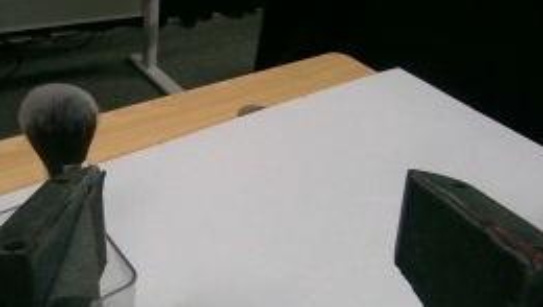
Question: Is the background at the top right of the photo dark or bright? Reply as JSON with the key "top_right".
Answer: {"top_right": "dark"}

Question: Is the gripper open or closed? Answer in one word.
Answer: Open

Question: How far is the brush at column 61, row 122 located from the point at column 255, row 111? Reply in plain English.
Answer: That's roughly 33.3 cm.

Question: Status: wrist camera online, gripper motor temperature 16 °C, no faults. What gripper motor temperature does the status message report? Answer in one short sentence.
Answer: The gripper motor temperature is 16 °C.

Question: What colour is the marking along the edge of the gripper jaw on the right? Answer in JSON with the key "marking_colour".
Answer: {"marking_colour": "red"}

